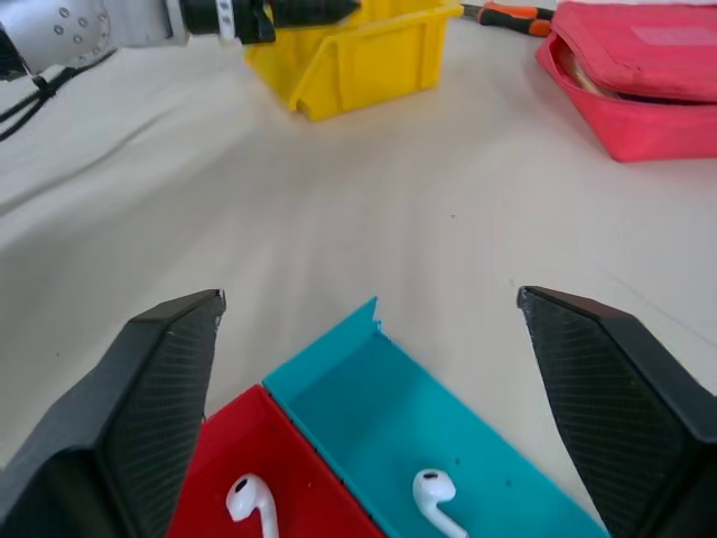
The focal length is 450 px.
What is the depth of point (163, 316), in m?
0.076
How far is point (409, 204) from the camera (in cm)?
34.5
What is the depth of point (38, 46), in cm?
29.8
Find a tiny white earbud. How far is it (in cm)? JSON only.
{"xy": [250, 493], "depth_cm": 18.0}
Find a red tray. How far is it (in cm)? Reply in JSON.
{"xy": [305, 512], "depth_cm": 18.7}
